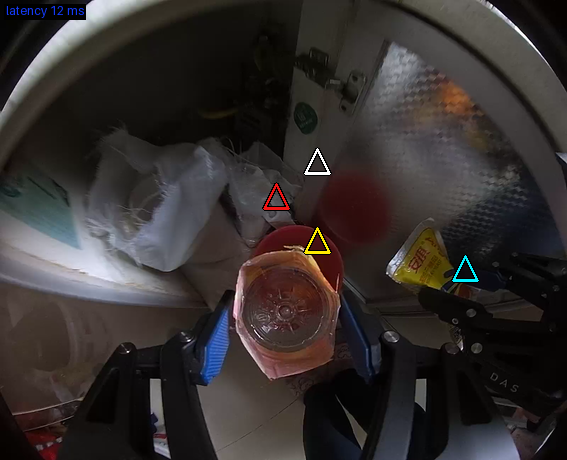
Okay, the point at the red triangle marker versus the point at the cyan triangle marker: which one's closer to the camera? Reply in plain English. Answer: Between the point at the cyan triangle marker and the point at the red triangle marker, the nearer to the camera turns out to be the point at the cyan triangle marker.
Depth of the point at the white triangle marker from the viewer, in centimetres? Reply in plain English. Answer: The camera sees the point at the white triangle marker at a depth of 34.4 centimeters.
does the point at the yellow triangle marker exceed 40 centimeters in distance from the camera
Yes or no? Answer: Yes
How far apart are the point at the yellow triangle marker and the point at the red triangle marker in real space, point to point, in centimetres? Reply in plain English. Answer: A straight line from the point at the yellow triangle marker to the point at the red triangle marker would be 15.6 centimeters long.
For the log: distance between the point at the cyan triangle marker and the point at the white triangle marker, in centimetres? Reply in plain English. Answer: Going straight from the point at the cyan triangle marker to the point at the white triangle marker covers 27.9 centimeters.
